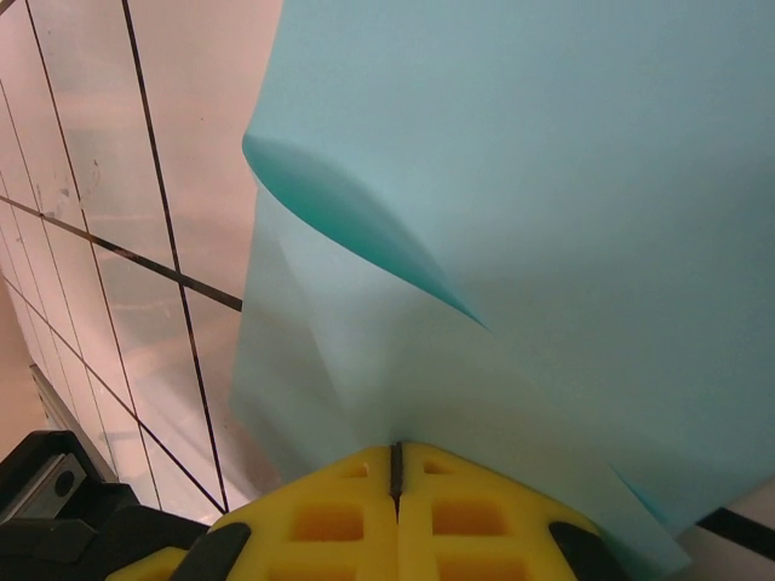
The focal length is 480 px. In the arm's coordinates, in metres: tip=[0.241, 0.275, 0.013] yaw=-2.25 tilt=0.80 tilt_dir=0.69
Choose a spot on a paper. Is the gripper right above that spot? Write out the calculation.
Paper: pixel (545, 182)
Spot straight below the gripper: (409, 463)
Error right in the image ~ 0.025 m
Error up in the image ~ 0.056 m
Image right, in the arm's axes = (cos(yaw), sin(yaw)) = (cos(-2.25), sin(-2.25)) = (-0.628, -0.778)
Image up, in the arm's axes = (-sin(yaw), cos(yaw)) = (0.778, -0.628)
Move = error right * image right + error up * image up = 0.025 * (-0.628, -0.778) + 0.056 * (0.778, -0.628) = (0.028, -0.055) m
New position = tip + move = (0.241, 0.275) + (0.028, -0.055) = (0.269, 0.220) m
Distance to move = sqrt(0.028**2 + (-0.055)**2) = 0.062 m
Lined up (within 0.02 m)? 0.062 >= 0.02, so no
